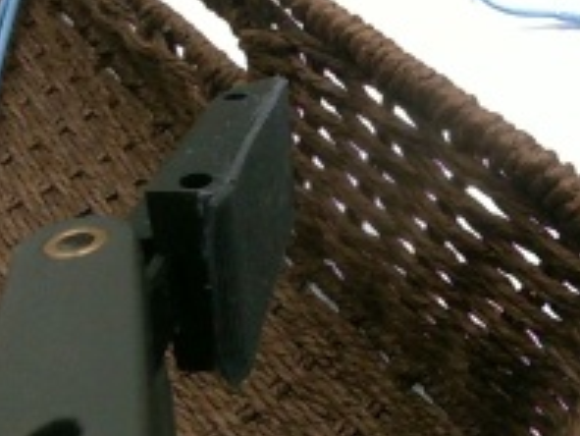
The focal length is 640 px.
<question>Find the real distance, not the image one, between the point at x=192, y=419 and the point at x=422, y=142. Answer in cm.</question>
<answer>The straight-line distance between the point at x=192, y=419 and the point at x=422, y=142 is 12.0 centimetres.</answer>
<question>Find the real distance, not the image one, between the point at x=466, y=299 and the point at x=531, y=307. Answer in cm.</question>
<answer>The straight-line distance between the point at x=466, y=299 and the point at x=531, y=307 is 2.3 centimetres.</answer>
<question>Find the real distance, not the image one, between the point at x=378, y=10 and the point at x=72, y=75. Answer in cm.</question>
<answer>The straight-line distance between the point at x=378, y=10 and the point at x=72, y=75 is 15.6 centimetres.</answer>
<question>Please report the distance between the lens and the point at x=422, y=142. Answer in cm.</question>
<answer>The point at x=422, y=142 has a depth from the camera of 15.0 centimetres.</answer>
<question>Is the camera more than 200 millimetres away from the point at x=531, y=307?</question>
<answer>no</answer>
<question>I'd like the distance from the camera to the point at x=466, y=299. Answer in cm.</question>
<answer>The point at x=466, y=299 has a depth from the camera of 16.2 centimetres.</answer>
